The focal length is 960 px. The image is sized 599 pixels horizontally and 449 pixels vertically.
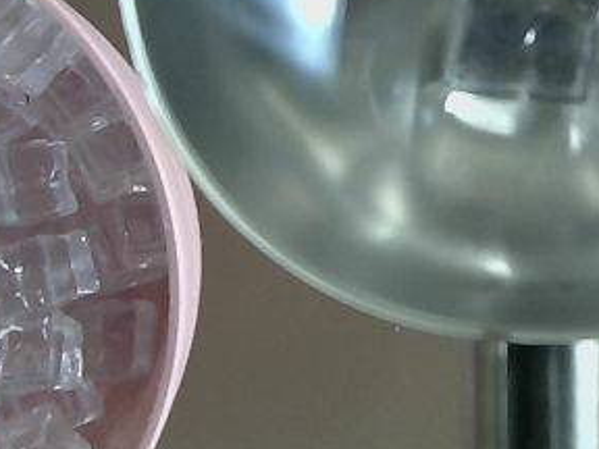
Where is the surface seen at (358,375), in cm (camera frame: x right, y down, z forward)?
(2.1, 5.3, 34.5)

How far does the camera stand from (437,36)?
0.180 m

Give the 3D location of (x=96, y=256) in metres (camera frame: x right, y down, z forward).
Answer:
(-0.059, 0.009, 0.296)

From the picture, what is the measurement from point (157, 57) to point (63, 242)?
0.503 feet

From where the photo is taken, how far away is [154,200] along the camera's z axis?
0.922 feet

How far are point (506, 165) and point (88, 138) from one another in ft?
0.493

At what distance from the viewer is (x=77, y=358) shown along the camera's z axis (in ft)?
0.996

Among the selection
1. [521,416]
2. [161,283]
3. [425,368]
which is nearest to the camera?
[521,416]

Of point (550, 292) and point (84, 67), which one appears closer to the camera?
point (550, 292)

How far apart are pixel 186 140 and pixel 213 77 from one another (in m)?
0.017

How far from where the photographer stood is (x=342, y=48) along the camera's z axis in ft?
0.588

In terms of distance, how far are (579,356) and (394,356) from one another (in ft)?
0.770

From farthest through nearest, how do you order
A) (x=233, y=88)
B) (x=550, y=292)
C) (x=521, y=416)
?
(x=233, y=88)
(x=550, y=292)
(x=521, y=416)

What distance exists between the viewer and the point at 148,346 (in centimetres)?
29.1

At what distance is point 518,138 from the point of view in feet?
0.576

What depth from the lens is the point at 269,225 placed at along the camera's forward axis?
15.3 centimetres

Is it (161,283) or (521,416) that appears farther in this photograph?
(161,283)

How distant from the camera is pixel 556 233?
16.2cm

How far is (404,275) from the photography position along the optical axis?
150 mm

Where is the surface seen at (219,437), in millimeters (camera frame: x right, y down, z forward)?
(-27, 75, 358)

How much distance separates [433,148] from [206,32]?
4.5 cm

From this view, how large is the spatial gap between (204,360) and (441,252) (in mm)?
210

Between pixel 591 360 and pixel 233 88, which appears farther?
pixel 233 88
